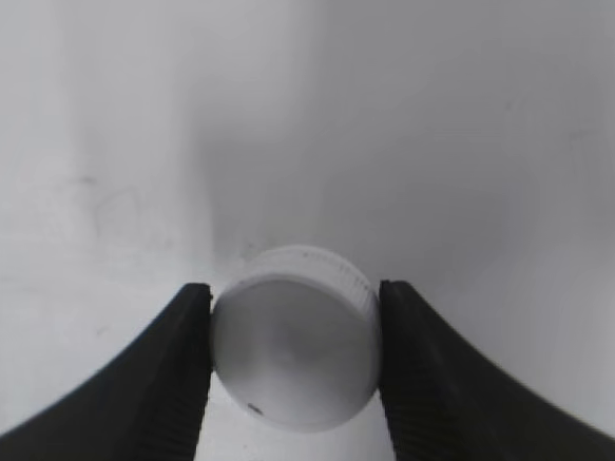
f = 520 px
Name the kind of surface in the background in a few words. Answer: A plain, whitish-grey surface
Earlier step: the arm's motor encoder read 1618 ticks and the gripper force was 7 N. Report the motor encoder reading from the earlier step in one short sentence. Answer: The motor encoder read 1618 ticks.
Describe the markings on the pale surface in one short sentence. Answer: It has a few faint, dark smudges and scuffs, mostly towards the left.
Depth of the cap at (296, 328) from the viewer (mm)? Answer: Roughly 113 mm.
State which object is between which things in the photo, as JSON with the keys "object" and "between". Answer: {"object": "round white object", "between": "two black gripper fingers"}
